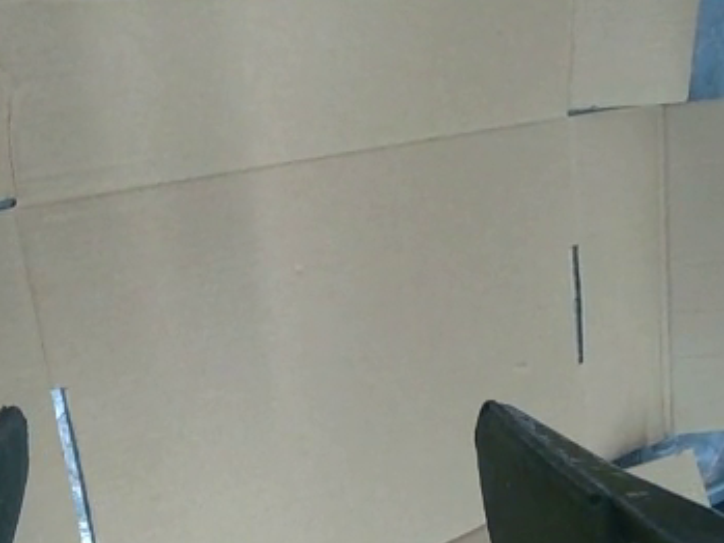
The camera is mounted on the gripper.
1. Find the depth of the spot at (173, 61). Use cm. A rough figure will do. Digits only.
27
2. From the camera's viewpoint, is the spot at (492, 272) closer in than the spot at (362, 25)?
No.
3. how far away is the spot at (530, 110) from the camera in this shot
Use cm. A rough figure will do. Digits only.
38
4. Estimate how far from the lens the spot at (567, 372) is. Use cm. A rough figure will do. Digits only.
41
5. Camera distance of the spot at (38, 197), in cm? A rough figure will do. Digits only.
25
